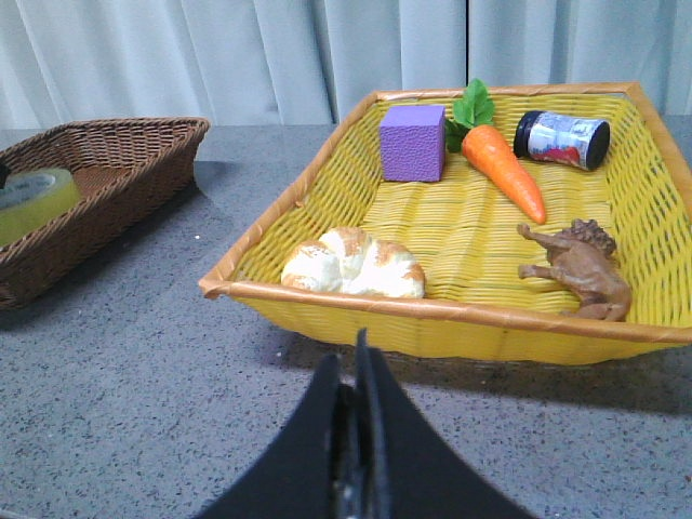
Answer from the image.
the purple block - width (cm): 6.1
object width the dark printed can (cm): 4.4
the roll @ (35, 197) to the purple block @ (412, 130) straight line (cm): 35.8
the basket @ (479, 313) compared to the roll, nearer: basket
